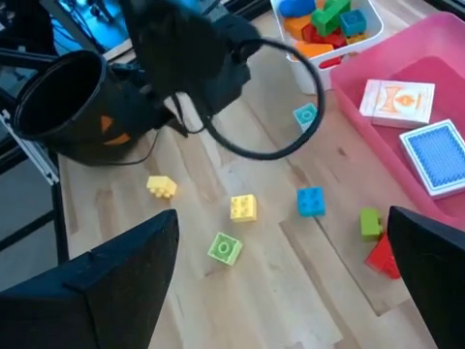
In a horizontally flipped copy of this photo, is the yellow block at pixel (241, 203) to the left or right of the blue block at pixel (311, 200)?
Right.

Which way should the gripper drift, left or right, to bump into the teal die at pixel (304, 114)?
Right.

